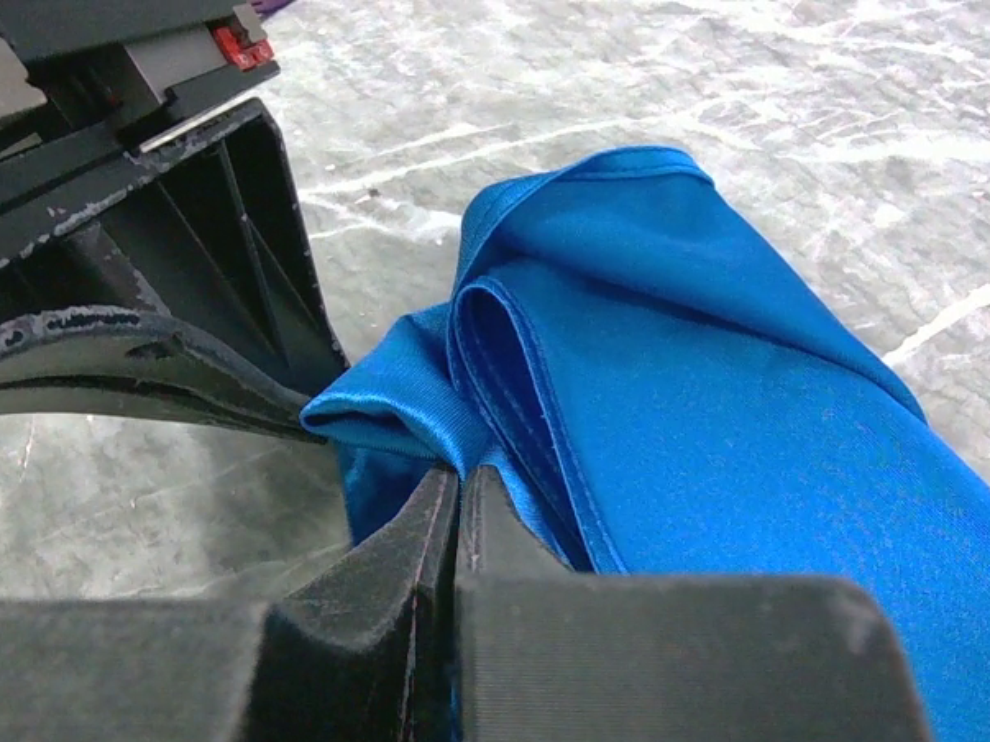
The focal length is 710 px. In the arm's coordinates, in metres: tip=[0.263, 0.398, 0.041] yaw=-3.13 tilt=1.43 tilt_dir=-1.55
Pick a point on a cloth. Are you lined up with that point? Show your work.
Cloth: pixel (634, 368)
Going straight down, the gripper lands at: (480, 534)
Gap right in the picture ≈ 0.039 m
Gap up in the picture ≈ 0.039 m
Picture right, in the arm's axes = (cos(yaw), sin(yaw)) = (cos(-3.13), sin(-3.13)) = (-1.000, -0.012)
Picture up, in the arm's axes = (-sin(yaw), cos(yaw)) = (0.012, -1.000)
Move = gap right * picture right + gap up * picture up = 0.039 * (-1.000, -0.012) + 0.039 * (0.012, -1.000) = (-0.039, -0.039) m
New position = tip + move = (0.263, 0.398) + (-0.039, -0.039) = (0.224, 0.359) m
Length of the move = sqrt((-0.039)^2 + (-0.039)^2) = 0.055 m
Lined up (within 0.02 m)? 0.055 >= 0.02, so no
